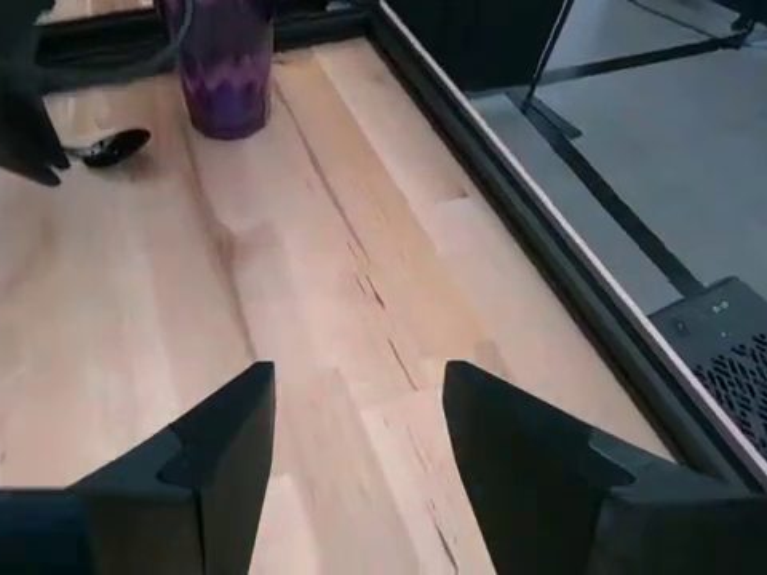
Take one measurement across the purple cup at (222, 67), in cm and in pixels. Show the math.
Physical size: about 6.2 cm
Endpoints: (179, 65), (269, 71)
Size in pixels = sqrt((269 - 179)^2 + (71 - 65)^2) = 90 px
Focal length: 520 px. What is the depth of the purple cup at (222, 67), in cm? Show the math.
Depth = focal length * physical size / size in pixels = 520 * 6.2 / 90 = 35.8 cm
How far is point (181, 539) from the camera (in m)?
0.05
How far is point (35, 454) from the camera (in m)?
0.25
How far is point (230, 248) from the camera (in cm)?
32.9
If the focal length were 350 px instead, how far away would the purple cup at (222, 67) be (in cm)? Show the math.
Depth = focal length * physical size / size in pixels = 350 * 6.2 / 90 = 24.1 cm
